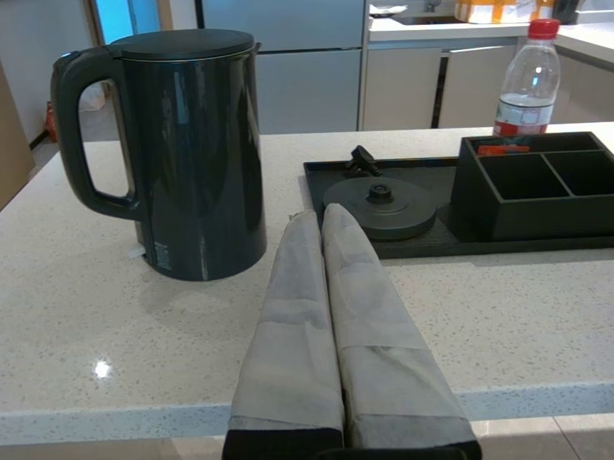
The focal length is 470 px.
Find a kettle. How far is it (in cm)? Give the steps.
Position in the image: (191, 153)
Edge pixels: (152, 32), (162, 274)
Apparent span = sqrt((162 - 152)^2 + (274 - 32)^2) = 242 px
Real span: about 23.8 cm
Depth = focal length * real span / apparent span = 470 * 23.8 / 242 = 46.2 cm
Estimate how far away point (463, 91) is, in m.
2.125
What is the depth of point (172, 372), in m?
0.394
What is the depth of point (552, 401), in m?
0.383
